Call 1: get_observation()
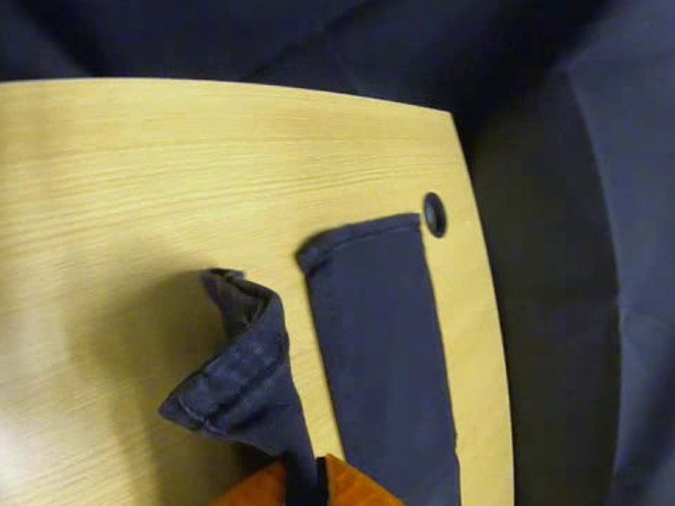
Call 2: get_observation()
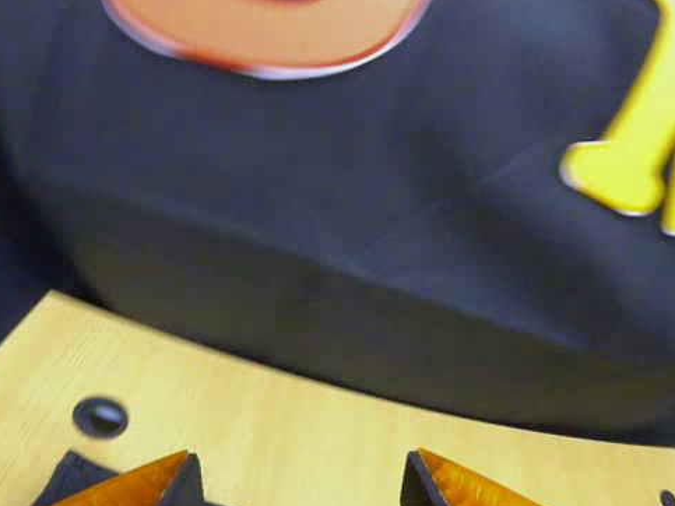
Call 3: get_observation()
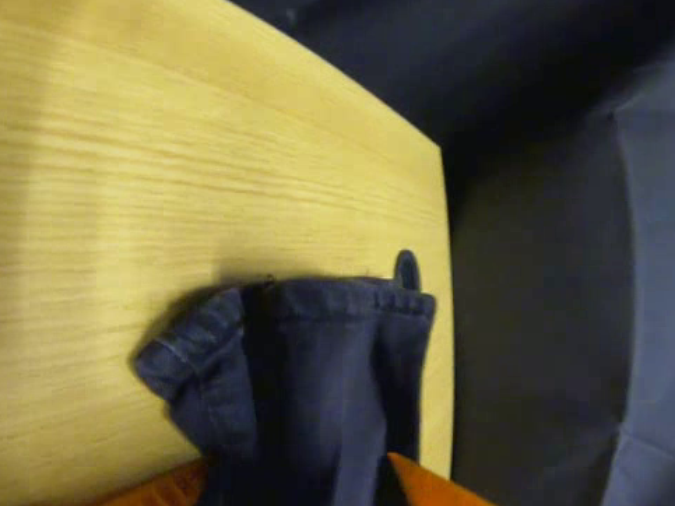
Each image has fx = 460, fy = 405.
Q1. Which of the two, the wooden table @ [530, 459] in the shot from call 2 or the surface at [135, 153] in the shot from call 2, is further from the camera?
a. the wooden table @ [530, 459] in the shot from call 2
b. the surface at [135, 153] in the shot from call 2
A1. a.

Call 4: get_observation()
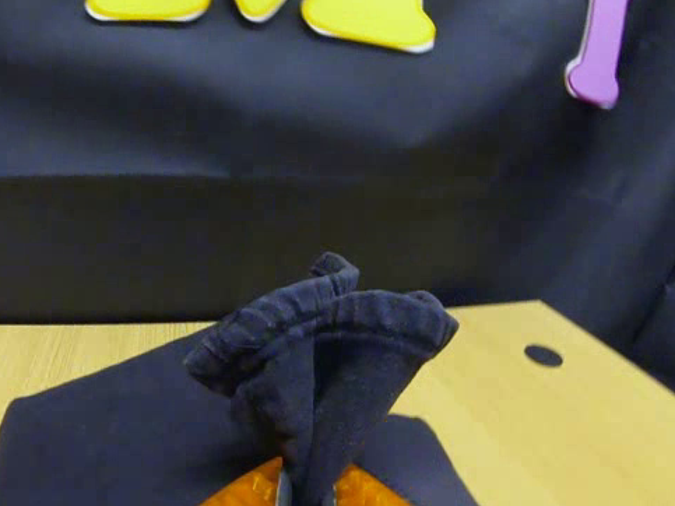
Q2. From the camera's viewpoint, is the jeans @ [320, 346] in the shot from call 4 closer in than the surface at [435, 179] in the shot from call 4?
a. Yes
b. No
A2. a.

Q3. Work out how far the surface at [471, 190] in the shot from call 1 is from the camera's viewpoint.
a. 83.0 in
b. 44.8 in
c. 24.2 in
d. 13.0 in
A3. c.

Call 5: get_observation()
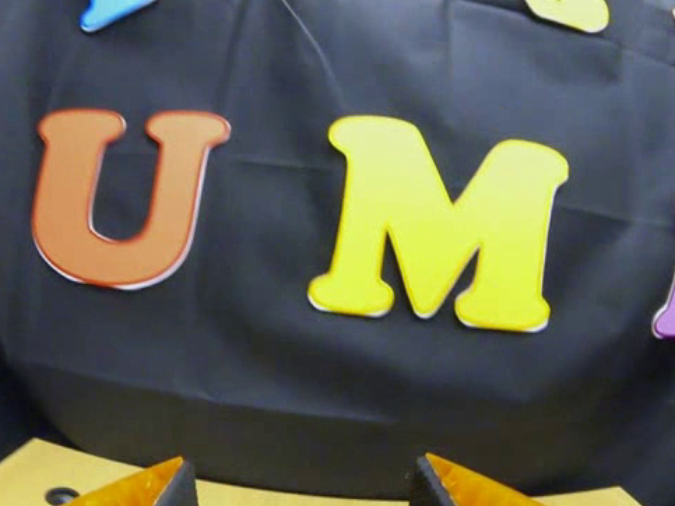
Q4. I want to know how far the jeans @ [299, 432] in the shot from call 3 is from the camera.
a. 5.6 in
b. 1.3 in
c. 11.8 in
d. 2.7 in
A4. a.

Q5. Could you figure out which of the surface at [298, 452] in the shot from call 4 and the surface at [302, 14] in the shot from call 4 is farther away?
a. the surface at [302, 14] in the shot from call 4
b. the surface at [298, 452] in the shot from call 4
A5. a.

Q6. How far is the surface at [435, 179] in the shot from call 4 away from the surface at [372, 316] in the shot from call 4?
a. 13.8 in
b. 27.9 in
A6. a.

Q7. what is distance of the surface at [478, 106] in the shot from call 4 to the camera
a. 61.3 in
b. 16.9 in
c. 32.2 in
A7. b.

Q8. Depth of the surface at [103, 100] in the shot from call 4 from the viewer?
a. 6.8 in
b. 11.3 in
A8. b.

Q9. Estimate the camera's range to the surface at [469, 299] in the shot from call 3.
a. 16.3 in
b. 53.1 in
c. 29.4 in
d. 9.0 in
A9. a.

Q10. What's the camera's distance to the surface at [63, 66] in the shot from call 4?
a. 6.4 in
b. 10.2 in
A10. b.

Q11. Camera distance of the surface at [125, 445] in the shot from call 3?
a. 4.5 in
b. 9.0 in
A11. a.

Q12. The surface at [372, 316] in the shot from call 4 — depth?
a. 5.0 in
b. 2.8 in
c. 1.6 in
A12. a.

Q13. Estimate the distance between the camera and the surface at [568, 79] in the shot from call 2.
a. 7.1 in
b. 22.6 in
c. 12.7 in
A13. c.

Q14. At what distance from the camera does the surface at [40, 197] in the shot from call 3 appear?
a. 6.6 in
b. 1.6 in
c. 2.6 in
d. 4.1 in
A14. d.

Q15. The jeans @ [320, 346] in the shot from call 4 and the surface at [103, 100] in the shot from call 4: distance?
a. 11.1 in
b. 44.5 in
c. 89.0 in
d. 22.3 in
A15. a.

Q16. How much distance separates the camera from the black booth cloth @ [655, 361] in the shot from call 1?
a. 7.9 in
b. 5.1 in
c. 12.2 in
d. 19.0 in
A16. d.

